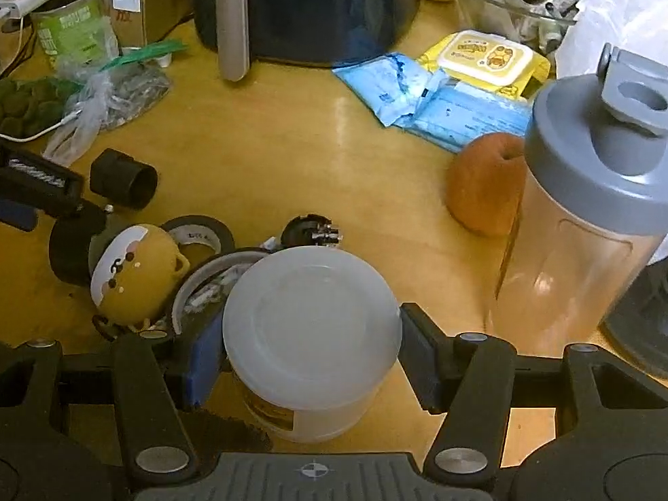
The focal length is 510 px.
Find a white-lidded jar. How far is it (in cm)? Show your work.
Location: (313, 325)
Edges: (234, 371), (398, 310)
Apparent span = √((398 − 234)² + (371 − 310)²) = 175 px
Physical span ≈ 4.7 cm
Depth = focal length × physical span / apparent span = 510 × 4.7 / 175 = 13.7 cm
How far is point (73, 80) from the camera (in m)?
0.543
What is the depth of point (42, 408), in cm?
6.5
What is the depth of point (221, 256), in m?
0.338
